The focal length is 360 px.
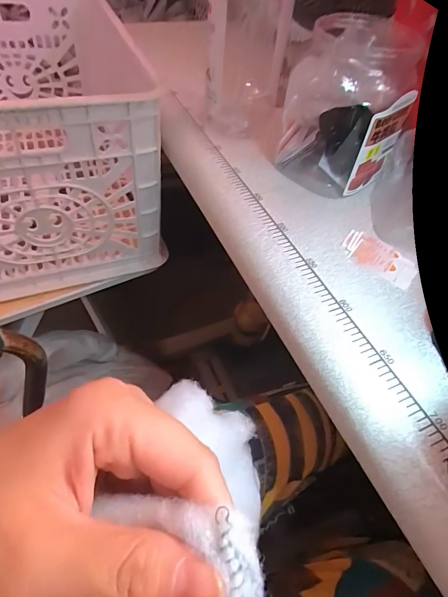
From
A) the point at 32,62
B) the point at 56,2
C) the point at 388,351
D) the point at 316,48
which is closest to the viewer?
the point at 388,351

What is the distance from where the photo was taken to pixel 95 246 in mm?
535

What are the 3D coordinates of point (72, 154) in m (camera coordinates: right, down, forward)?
(-0.174, -0.165, 0.412)

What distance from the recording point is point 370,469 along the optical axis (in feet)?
0.786

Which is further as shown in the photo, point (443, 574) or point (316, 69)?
point (316, 69)

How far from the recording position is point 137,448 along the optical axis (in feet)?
0.374

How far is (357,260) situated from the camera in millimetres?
319

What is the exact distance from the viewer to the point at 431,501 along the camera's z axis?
0.690 ft

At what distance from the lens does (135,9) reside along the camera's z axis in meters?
1.252

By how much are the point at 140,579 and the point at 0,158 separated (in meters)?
0.423

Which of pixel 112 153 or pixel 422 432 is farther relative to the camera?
pixel 112 153

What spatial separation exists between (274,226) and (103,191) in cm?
24.6

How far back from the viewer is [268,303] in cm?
31.5

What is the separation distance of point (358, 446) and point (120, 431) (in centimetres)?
19.0

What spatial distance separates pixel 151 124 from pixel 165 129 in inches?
1.56

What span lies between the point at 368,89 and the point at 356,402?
27.2cm

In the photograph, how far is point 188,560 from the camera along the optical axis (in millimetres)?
102

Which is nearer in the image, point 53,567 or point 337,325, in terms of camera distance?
point 53,567

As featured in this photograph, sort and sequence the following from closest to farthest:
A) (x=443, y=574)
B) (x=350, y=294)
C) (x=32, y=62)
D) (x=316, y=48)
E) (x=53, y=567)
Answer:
(x=53, y=567), (x=443, y=574), (x=350, y=294), (x=316, y=48), (x=32, y=62)

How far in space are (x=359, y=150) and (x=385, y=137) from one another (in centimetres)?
3.2

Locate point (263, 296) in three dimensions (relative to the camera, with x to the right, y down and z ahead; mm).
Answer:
(35, -2, 318)

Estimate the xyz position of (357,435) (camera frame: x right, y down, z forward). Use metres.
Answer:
(0.091, 0.094, 0.245)

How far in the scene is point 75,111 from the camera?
0.374 m
